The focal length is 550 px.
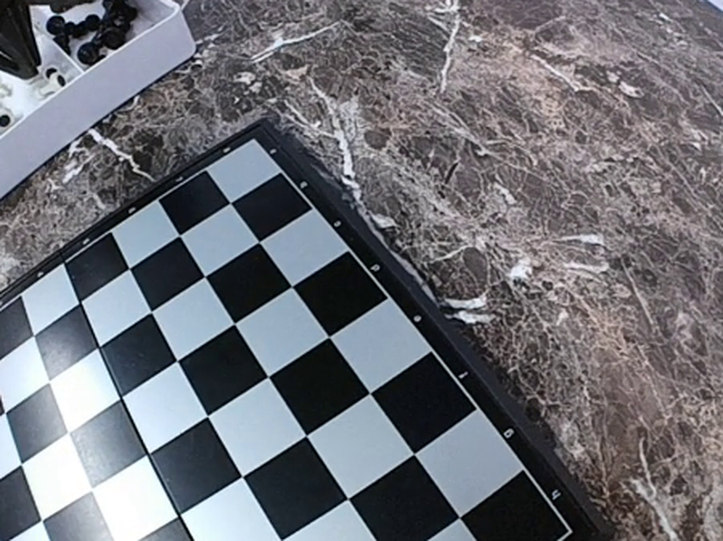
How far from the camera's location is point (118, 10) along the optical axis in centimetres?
41.4

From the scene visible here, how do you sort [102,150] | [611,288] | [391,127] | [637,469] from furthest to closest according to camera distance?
[102,150]
[391,127]
[611,288]
[637,469]

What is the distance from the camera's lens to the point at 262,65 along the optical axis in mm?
363

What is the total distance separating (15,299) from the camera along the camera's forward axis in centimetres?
26.7

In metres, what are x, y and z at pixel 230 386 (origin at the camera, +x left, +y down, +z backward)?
(0.057, 0.050, -0.231)

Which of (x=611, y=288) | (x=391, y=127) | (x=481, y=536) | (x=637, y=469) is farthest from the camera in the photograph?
(x=391, y=127)

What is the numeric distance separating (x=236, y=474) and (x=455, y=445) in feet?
0.295

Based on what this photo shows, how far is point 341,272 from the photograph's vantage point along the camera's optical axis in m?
0.255

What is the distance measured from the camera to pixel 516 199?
28.7 cm

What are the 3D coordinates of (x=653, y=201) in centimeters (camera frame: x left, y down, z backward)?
(-16.4, -4.1, -28.0)

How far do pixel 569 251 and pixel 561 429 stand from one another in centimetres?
9.1

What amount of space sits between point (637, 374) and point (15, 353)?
31.3 cm

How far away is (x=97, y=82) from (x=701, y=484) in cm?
42.4

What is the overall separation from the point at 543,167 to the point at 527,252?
5.8 centimetres

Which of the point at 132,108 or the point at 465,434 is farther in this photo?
the point at 132,108

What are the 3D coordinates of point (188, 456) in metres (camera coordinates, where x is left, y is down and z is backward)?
(0.073, 0.079, -0.216)

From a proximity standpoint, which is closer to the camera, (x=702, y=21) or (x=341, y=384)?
(x=341, y=384)

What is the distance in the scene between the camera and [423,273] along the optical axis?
269mm

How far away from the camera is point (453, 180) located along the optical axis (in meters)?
0.296

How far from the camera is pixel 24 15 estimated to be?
33.2 cm

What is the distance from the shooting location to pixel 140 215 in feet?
0.936

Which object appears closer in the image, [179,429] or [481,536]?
[481,536]

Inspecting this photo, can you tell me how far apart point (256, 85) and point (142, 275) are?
0.522 ft
